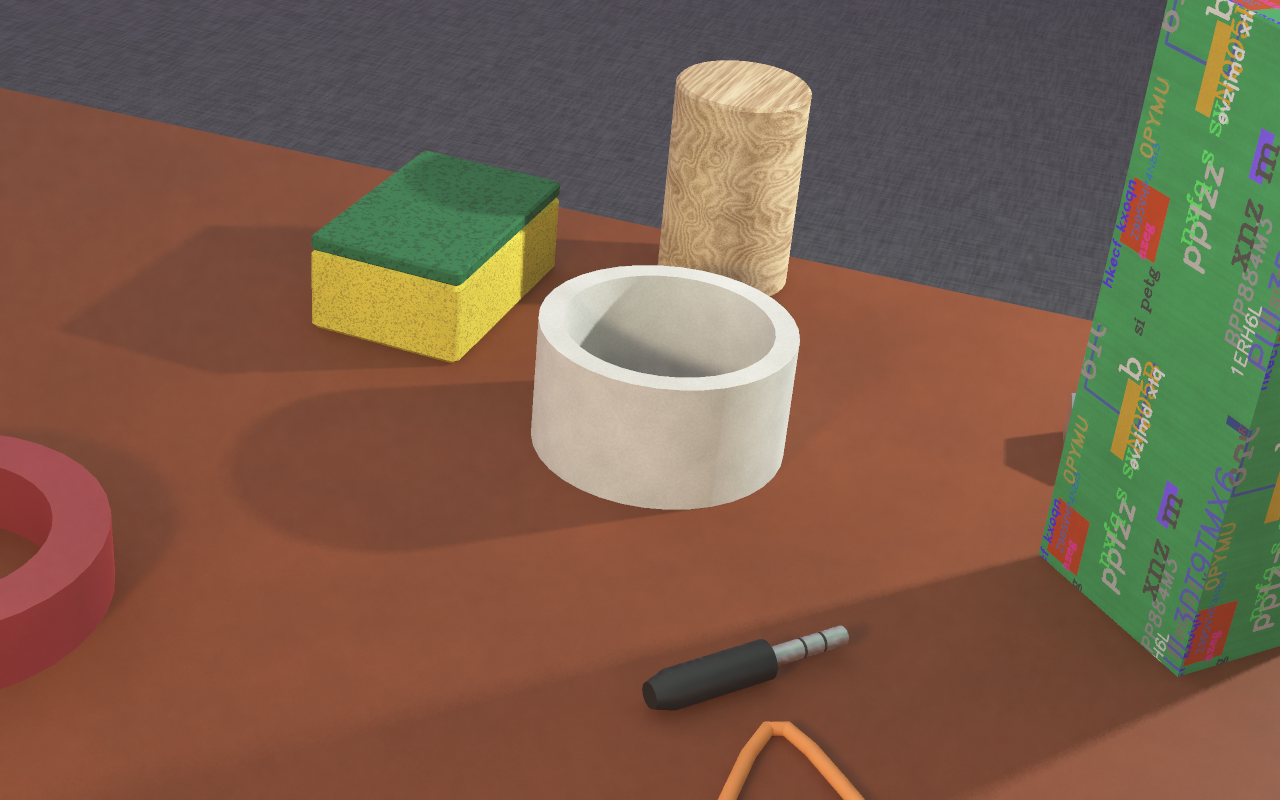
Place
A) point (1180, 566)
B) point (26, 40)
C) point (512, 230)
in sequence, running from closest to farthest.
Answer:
point (1180, 566), point (512, 230), point (26, 40)

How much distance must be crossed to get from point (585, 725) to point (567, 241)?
325 mm

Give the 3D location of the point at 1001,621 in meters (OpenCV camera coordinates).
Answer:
(0.118, 0.072, 0.617)

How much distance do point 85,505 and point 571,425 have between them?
16.5 cm

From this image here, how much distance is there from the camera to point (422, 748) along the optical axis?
1.773 feet

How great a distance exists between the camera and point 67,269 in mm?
772

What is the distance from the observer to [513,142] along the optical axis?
8.215ft

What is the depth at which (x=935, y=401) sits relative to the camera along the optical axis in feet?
2.426

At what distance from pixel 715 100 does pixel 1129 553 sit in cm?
25.7

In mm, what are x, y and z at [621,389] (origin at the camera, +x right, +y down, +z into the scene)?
(-6, -4, 637)

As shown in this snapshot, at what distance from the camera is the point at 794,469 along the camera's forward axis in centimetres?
68.7

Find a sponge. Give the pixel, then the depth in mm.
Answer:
(434, 255), 722 mm

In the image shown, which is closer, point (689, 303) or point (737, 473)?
point (737, 473)

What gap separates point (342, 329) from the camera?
29.20 inches

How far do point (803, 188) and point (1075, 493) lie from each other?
1.853 metres

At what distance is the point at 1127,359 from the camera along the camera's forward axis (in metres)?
0.594

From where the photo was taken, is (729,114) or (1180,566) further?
(729,114)

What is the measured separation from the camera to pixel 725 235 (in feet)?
2.556

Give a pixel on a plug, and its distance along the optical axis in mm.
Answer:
[732,669], 566 mm
